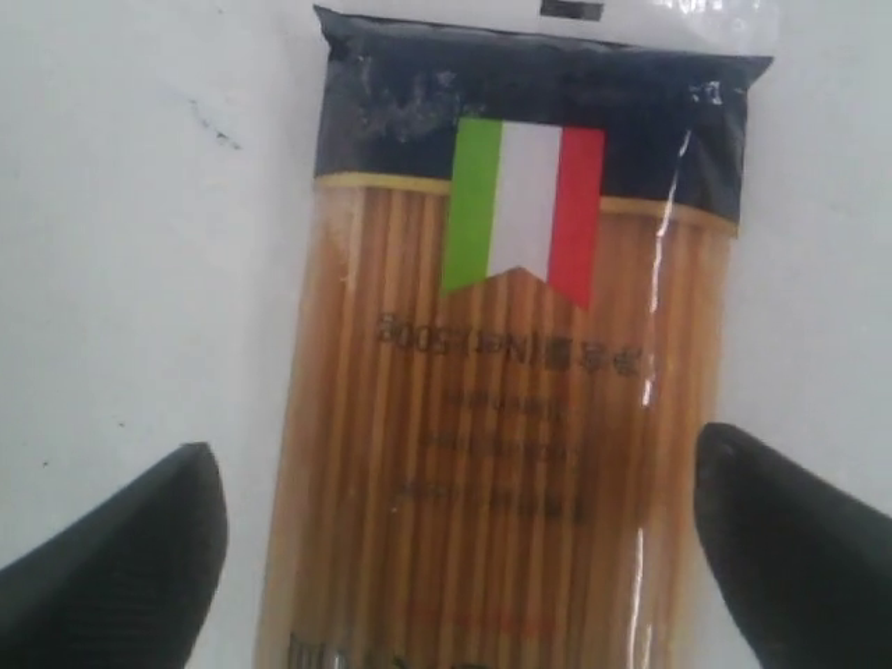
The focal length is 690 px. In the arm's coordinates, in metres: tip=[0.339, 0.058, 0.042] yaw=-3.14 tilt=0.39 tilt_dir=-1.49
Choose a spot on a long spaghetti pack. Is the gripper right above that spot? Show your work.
Long spaghetti pack: at (516, 418)
Spot straight below the gripper: (453, 485)
Offset right in the image ≈ 0.011 m
Offset up in the image ≈ 0.012 m
Image right, in the arm's axes = (cos(yaw), sin(yaw)) = (cos(-3.14), sin(-3.14)) = (-1.000, -0.002)
Image up, in the arm's axes = (-sin(yaw), cos(yaw)) = (0.002, -1.000)
Move = offset right × image right + offset up × image up = 0.011 × (-1.000, -0.002) + 0.012 × (0.002, -1.000) = (-0.011, -0.012) m
Goal = tip + move = (0.339, 0.058) + (-0.011, -0.012) = (0.328, 0.046) m
Distance to move = √((-0.011)² + (-0.012)²) = 0.016 m
Lined up (within 0.02 m)? 0.016 < 0.02, so yes
